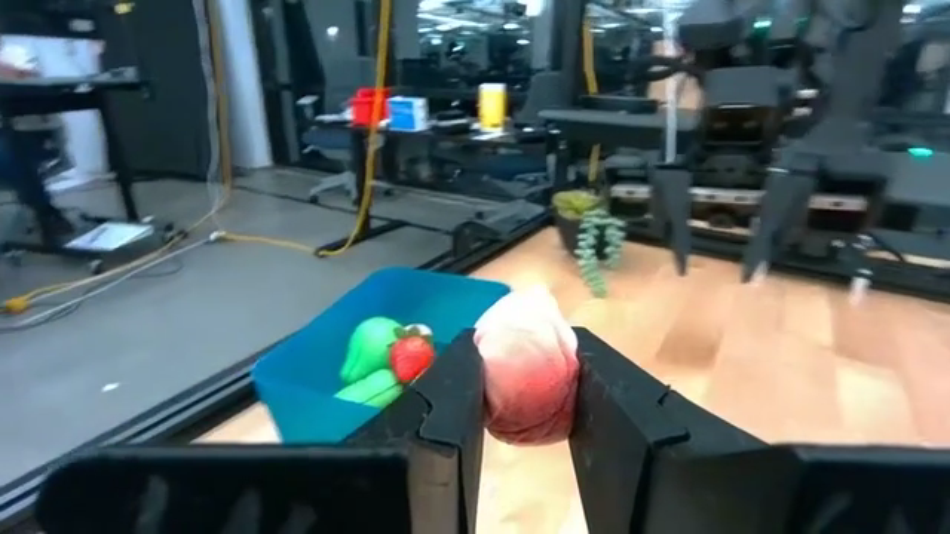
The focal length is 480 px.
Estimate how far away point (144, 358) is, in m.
1.861
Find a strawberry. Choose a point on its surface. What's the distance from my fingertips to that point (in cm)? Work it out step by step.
Where the fingertips would meet: at (524, 355), depth ≈ 11.0 cm
Strawberry: at (411, 353), depth ≈ 35.0 cm
Ahead = object depth - fingertip depth = 35.0 - 11.0 = 24.0 cm
Right of the fingertips ≈ -5.9 cm
Down from the fingertips ≈ 4.1 cm
Total distance = √(ahead² + right² + down²) = √(24.0² + (-5.9)² + 4.1²) = 25.1 cm
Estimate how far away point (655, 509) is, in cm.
6.1
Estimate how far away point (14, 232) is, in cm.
276.8
